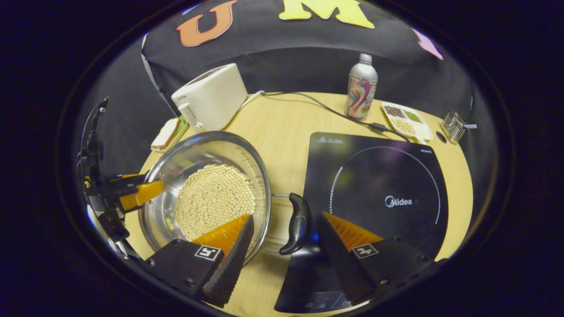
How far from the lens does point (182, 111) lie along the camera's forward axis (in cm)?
26.9

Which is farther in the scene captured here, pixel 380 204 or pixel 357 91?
pixel 357 91

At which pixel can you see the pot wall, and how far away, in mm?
(194, 154), 227 mm

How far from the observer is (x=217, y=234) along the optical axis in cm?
9.7

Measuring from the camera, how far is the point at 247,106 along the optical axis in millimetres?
438

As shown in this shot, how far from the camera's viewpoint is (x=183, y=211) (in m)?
0.205

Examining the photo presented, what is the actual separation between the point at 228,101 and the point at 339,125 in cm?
31.0

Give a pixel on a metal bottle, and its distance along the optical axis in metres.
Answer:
(361,87), 0.236 metres

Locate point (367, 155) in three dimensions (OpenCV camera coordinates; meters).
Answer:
(0.135, -0.012, 0.198)

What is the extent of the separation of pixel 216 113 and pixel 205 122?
0.040m

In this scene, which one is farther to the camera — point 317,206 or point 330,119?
point 330,119

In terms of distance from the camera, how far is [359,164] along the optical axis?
192 mm

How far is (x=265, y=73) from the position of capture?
0.471 meters

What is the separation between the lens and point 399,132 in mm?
260

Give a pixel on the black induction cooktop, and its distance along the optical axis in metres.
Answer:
(379,193), 0.159 metres

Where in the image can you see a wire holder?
(454,126)

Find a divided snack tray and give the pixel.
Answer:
(408, 121)

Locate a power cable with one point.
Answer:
(377, 127)

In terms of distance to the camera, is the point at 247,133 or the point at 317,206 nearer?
the point at 317,206

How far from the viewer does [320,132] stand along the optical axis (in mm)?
246

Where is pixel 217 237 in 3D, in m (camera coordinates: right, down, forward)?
(-0.054, 0.070, 0.092)

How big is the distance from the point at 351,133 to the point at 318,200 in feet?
0.705

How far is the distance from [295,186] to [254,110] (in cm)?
30.9
